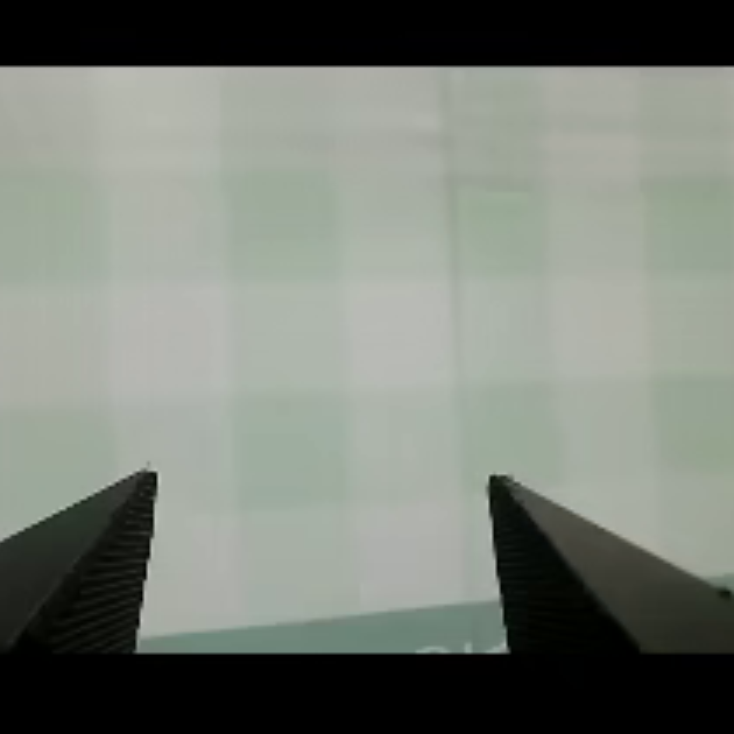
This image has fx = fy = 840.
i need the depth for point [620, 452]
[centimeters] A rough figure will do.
32cm.

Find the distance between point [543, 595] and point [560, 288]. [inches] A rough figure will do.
9in.

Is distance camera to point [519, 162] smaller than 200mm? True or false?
False.

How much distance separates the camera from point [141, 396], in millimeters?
272mm.

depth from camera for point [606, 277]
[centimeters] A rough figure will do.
32cm.

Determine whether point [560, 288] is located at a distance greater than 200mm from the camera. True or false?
True.

